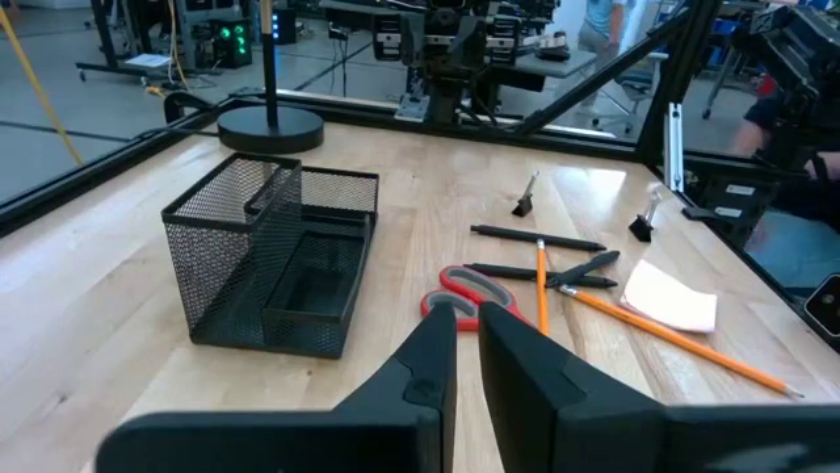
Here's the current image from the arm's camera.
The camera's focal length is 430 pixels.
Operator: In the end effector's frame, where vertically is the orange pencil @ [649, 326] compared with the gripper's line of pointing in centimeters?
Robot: Down 12.7 centimeters
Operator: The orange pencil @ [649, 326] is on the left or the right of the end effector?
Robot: Right
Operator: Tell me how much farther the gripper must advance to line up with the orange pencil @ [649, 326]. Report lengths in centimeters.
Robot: 20.3 centimeters
